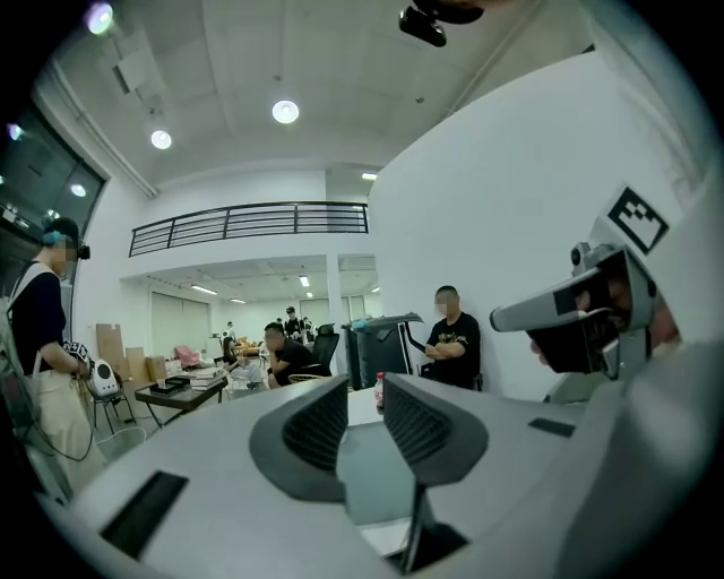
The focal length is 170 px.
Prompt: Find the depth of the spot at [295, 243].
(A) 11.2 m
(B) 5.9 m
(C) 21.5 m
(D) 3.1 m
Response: D

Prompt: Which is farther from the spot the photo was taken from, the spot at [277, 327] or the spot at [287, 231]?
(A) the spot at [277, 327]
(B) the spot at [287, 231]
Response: B

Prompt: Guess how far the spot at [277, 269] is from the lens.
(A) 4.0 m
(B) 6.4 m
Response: A

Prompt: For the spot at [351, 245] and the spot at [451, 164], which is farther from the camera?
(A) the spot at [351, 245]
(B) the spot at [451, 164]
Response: A

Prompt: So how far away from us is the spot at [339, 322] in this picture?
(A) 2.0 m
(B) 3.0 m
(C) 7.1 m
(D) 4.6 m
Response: B

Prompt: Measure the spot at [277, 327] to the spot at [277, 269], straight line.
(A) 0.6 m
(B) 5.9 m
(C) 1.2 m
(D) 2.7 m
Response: D

